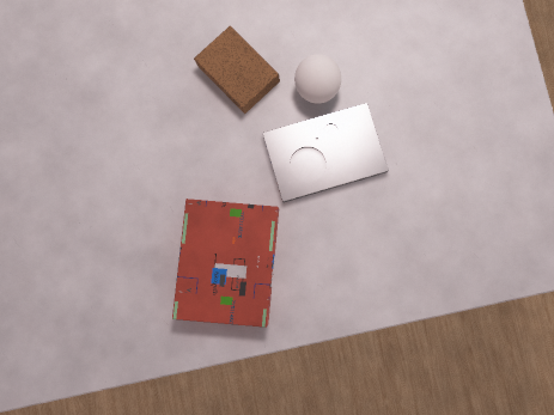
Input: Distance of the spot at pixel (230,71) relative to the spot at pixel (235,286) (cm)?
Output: 25.9 centimetres.
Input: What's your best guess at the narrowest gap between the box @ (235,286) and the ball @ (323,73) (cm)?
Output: 13.3 centimetres.
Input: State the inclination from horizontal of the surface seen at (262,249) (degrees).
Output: 0 degrees.
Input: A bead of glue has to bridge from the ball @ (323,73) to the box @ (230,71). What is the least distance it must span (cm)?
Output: 2.0 centimetres.
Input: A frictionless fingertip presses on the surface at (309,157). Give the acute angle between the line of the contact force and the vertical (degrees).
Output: 0 degrees.
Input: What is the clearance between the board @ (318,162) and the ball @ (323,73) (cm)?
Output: 1.5 centimetres.
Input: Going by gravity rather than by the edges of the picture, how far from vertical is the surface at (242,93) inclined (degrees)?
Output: 89 degrees.
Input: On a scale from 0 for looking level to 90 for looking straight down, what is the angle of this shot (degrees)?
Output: 82 degrees.
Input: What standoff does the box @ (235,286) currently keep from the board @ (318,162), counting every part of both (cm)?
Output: 0.9 centimetres.
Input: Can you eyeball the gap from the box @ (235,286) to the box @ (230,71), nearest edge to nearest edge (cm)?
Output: 11.6 centimetres.
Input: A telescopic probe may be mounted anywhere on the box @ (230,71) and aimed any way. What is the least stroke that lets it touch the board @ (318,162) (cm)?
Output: 3.5 centimetres.
